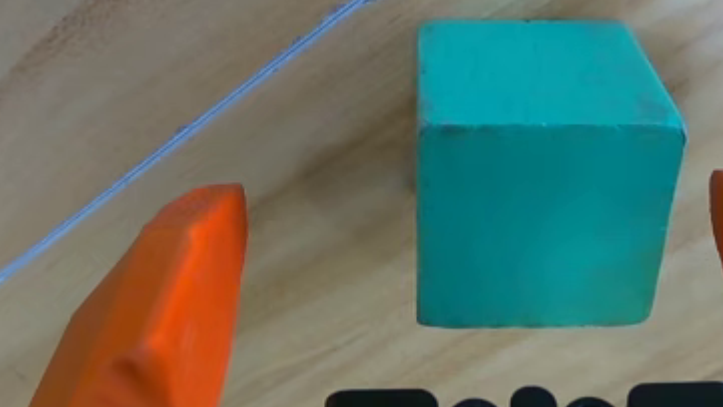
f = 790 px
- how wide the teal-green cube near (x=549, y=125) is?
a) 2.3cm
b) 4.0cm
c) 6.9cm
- b
